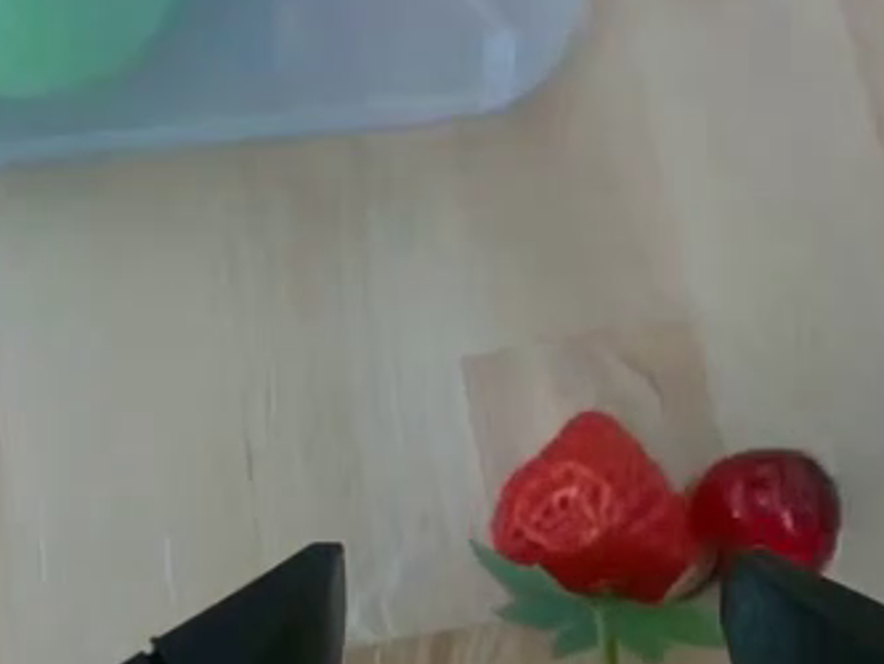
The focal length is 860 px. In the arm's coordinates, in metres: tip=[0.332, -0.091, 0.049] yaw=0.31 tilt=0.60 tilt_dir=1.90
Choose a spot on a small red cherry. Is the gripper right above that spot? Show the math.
Small red cherry: at (765, 500)
Where the gripper would land: (522, 600)
Offset right in the image ≈ 0.038 m
Offset up in the image ≈ 0.014 m
Image right, in the arm's axes = (cos(yaw), sin(yaw)) = (cos(0.31), sin(0.31)) = (0.952, 0.305)
Image up, in the arm's axes = (-sin(yaw), cos(yaw)) = (-0.305, 0.952)
Move = offset right × image right + offset up × image up = 0.038 × (0.952, 0.305) + 0.014 × (-0.305, 0.952) = (0.032, 0.025) m
Goal = tip + move = (0.332, -0.091) + (0.032, 0.025) = (0.364, -0.066) m
Distance to move = √(0.032² + 0.025²) = 0.041 m
Lined up (within 0.02 m)? 0.041 ≥ 0.02, so no
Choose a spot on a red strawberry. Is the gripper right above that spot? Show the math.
Red strawberry: at (590, 519)
Where the gripper would land: (522, 600)
Offset right in the image ≈ 0.008 m
Offset up in the image ≈ 0.010 m
Image right, in the arm's axes = (cos(yaw), sin(yaw)) = (cos(0.31), sin(0.31)) = (0.952, 0.305)
Image up, in the arm's axes = (-sin(yaw), cos(yaw)) = (-0.305, 0.952)
Move = offset right × image right + offset up × image up = 0.008 × (0.952, 0.305) + 0.010 × (-0.305, 0.952) = (0.005, 0.012) m
Goal = tip + move = (0.332, -0.091) + (0.005, 0.012) = (0.337, -0.079) m
Distance to move = √(0.005² + 0.012²) = 0.013 m
Lined up (within 0.02 m)? 0.013 < 0.02, so yes
